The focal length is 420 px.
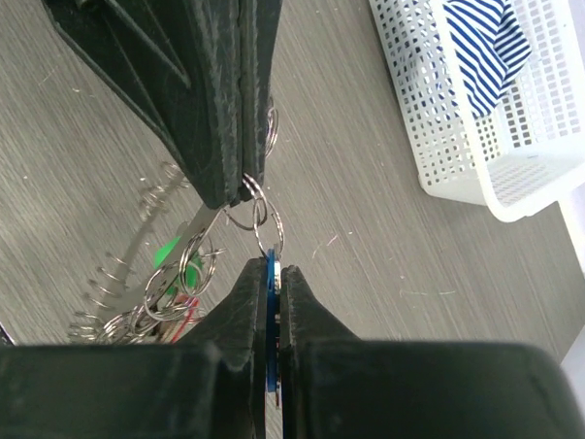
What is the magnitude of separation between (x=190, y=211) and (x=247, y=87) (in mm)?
238

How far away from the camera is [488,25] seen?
1.659ft

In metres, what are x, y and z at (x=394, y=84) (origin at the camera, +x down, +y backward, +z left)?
(-0.153, -0.475, -0.115)

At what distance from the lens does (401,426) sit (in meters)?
0.03

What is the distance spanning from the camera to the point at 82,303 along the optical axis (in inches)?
11.47

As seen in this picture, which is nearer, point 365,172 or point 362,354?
point 362,354

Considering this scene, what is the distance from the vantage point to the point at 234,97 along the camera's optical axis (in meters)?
0.11

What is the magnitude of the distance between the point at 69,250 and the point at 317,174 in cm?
23.0

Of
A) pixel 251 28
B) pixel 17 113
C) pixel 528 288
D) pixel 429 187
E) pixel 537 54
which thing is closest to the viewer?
pixel 251 28

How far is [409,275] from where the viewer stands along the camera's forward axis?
0.47 metres

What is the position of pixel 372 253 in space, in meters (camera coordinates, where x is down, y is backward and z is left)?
(0.036, -0.446, -0.084)

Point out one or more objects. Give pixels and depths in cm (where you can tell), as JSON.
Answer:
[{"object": "blue key", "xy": [271, 305], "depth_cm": 10.4}, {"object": "keyring", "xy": [147, 303]}, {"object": "small split ring", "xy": [265, 216]}]

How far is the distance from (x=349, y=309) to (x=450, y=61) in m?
0.25

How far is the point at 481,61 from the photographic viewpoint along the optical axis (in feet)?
1.67

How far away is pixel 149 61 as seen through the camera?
4.84 inches

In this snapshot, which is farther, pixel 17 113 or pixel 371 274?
pixel 371 274

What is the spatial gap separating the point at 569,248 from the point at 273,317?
0.75 meters

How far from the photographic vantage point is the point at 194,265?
0.33 m
